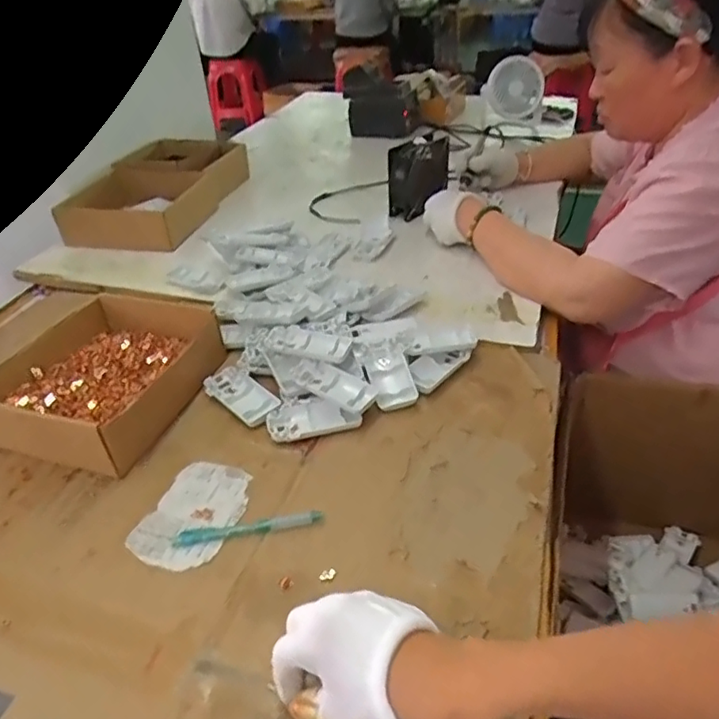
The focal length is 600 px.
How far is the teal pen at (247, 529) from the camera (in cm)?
53.0
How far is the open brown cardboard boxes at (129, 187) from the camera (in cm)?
110.9
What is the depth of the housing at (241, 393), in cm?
67.1
